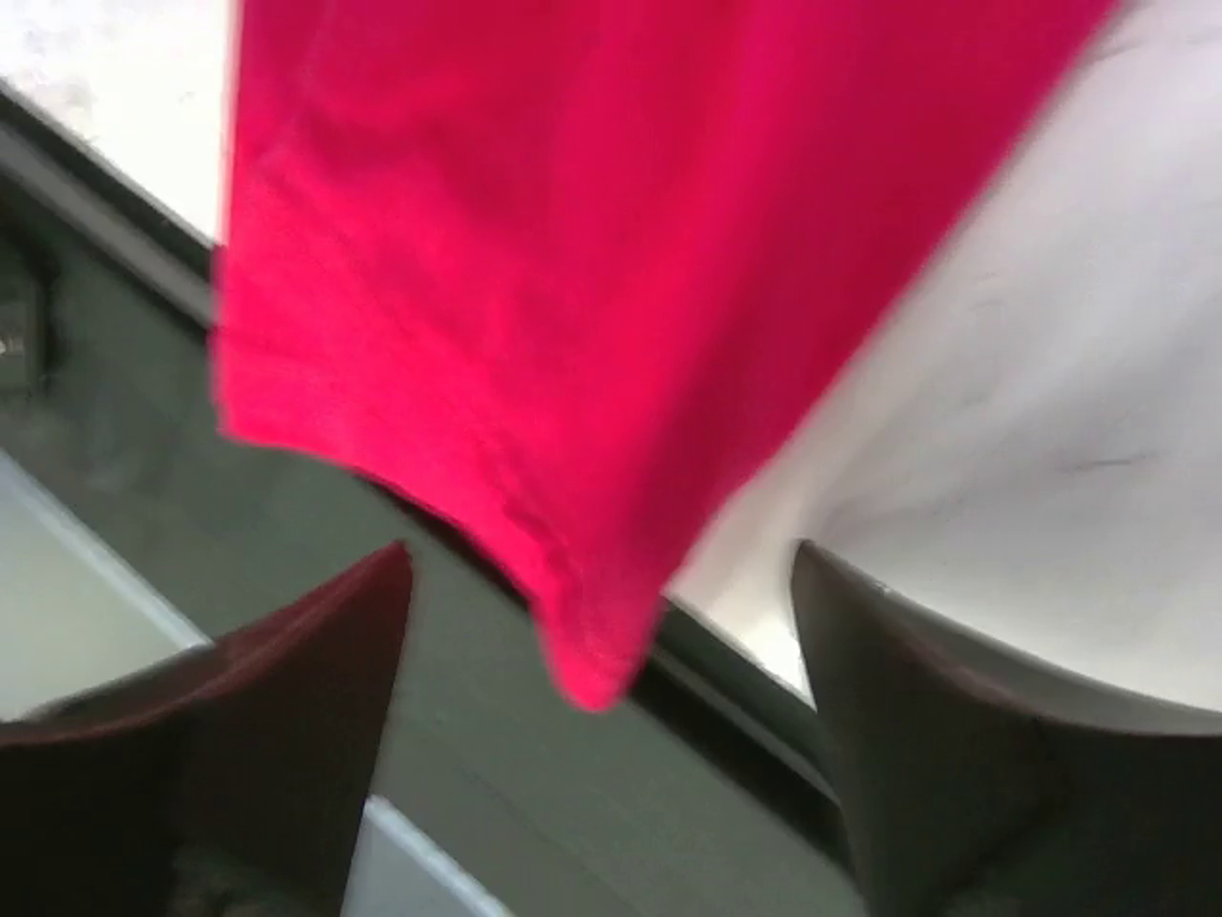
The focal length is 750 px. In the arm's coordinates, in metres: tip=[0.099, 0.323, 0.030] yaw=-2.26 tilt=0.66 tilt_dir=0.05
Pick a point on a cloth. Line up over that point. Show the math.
Cloth: pixel (558, 256)
Spot straight below the gripper: (624, 539)
Error right in the image ≈ -0.015 m
Error up in the image ≈ 0.058 m
Image right, in the arm's axes = (cos(yaw), sin(yaw)) = (cos(-2.26), sin(-2.26)) = (-0.636, -0.772)
Image up, in the arm's axes = (-sin(yaw), cos(yaw)) = (0.772, -0.636)
Move = error right * image right + error up * image up = -0.015 * (-0.636, -0.772) + 0.058 * (0.772, -0.636) = (0.054, -0.025) m
Goal = tip + move = (0.099, 0.323) + (0.054, -0.025) = (0.153, 0.298) m
Distance to move = sqrt(0.054^2 + (-0.025)^2) = 0.060 m
Lined up already (within 0.02 m)? 0.060 >= 0.02, so no
